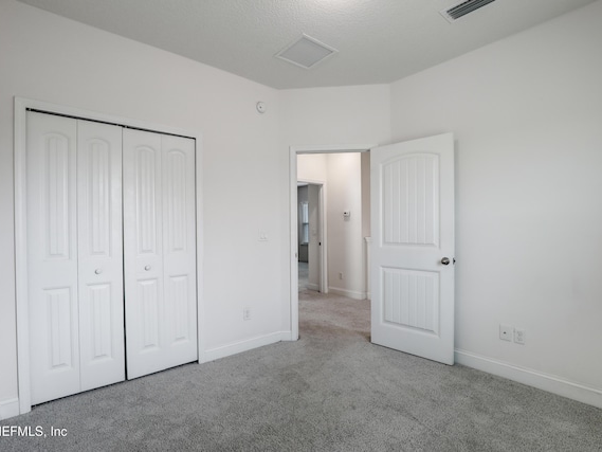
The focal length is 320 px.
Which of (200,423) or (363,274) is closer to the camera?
(200,423)

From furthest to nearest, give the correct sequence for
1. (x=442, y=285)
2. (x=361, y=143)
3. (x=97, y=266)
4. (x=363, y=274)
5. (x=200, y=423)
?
(x=363, y=274) → (x=361, y=143) → (x=442, y=285) → (x=97, y=266) → (x=200, y=423)

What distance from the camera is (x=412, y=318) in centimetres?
307

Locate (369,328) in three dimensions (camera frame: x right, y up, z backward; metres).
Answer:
(0.81, -1.21, -3.82)

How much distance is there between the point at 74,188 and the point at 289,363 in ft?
7.21

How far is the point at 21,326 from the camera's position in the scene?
2003 mm

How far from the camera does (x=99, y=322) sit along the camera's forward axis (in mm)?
2347

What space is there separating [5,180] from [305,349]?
2707 millimetres

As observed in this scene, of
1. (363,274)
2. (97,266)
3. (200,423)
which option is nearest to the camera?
(200,423)

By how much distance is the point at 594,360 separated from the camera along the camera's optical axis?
7.35 ft

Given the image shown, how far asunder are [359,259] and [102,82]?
4211mm

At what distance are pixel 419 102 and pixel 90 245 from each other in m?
3.13

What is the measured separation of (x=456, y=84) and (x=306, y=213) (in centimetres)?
810

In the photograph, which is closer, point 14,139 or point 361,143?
point 14,139

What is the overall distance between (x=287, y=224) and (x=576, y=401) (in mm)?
2629

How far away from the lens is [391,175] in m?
3.17

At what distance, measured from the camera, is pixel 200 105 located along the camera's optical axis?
2.89 meters

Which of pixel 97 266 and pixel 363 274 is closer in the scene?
pixel 97 266

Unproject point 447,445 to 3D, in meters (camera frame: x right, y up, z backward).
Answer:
(0.79, -1.20, -1.79)

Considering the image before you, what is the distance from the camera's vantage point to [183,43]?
101 inches

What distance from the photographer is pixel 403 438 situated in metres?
1.83

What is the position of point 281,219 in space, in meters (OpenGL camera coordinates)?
(-0.21, 0.07, -3.45)

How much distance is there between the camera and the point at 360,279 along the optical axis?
5.34 m
